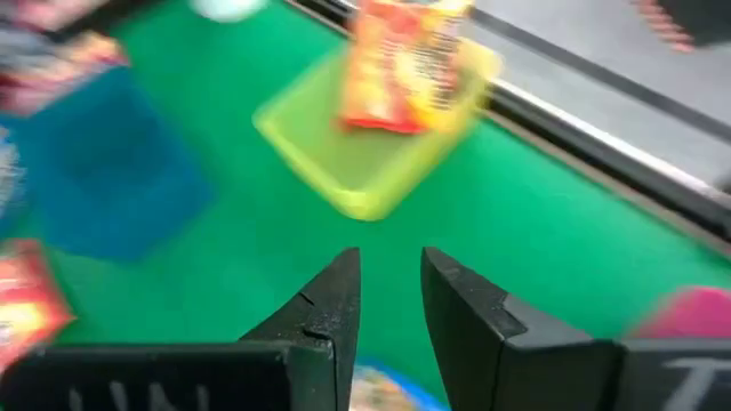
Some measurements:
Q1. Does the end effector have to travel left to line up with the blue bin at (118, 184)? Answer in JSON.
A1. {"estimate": true}

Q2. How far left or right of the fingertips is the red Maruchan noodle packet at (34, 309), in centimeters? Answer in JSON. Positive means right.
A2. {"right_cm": -27.6}

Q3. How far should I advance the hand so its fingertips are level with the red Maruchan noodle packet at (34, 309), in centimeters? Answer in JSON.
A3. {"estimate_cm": 15.3}

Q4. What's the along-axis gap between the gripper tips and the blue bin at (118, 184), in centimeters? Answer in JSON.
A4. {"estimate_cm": 27.7}

